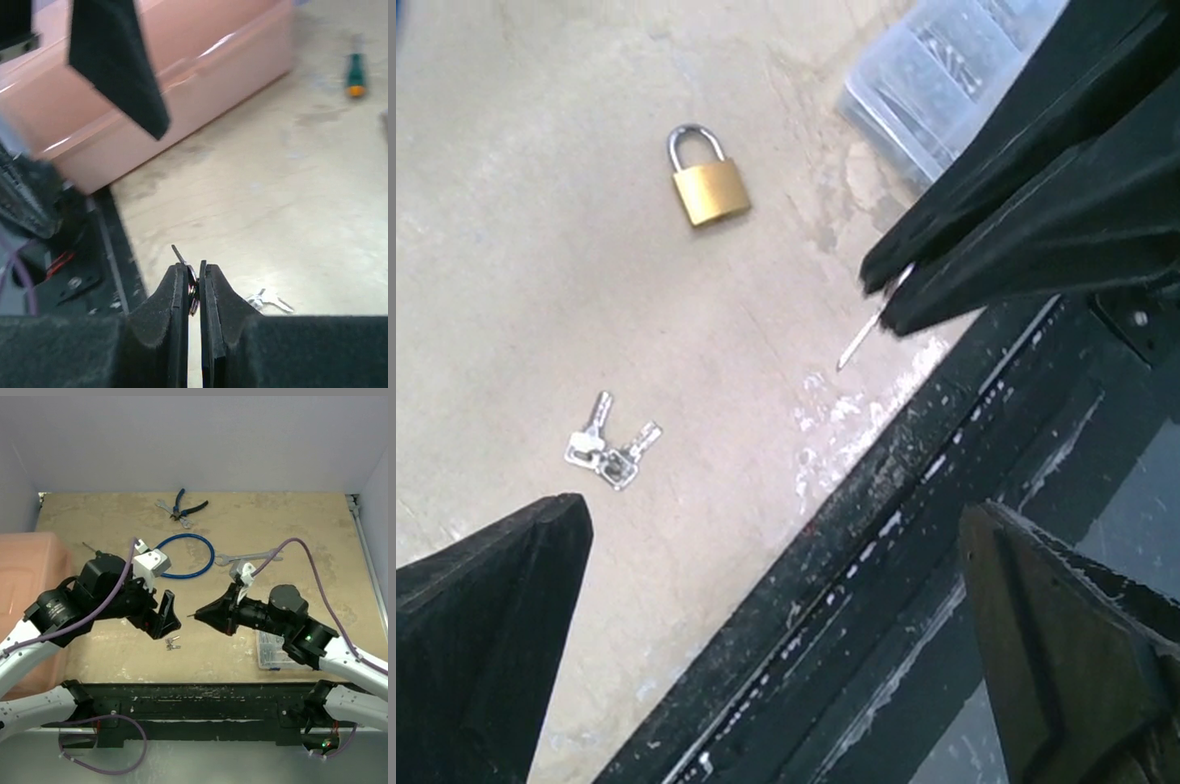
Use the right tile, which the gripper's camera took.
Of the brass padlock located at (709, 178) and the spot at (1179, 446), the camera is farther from the spot at (1179, 446).
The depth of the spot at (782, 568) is 15.9 inches.
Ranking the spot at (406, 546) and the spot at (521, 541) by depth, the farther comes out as the spot at (406, 546).
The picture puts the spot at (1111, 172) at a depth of 5.6 inches.
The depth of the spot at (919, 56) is 16.1 inches.
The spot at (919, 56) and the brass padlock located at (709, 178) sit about 5.7 inches from each other.
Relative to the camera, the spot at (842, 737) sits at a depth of 15.8 inches.
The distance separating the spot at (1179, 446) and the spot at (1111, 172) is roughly 16.1 inches.
